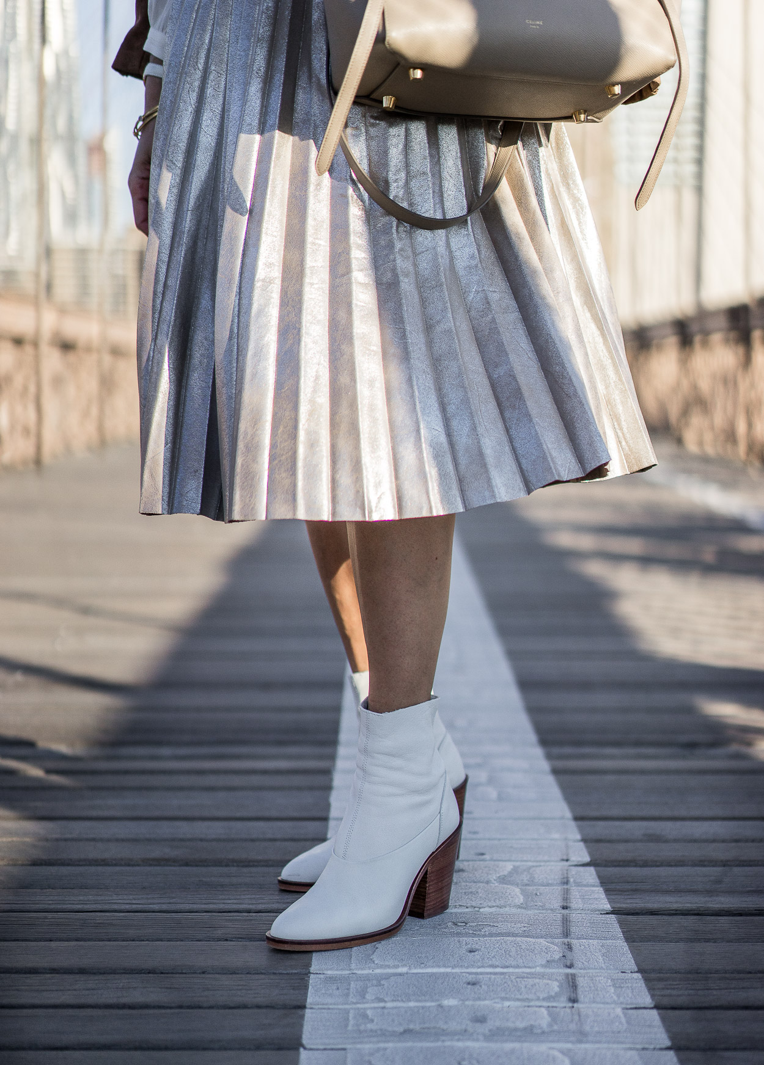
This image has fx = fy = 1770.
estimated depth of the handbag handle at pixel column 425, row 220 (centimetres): 158.4
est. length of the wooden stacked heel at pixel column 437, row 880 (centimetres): 9.8
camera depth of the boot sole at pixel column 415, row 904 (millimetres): 1704
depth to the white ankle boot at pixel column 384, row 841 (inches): 65.4
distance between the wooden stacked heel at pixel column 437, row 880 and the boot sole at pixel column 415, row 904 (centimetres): 3.3
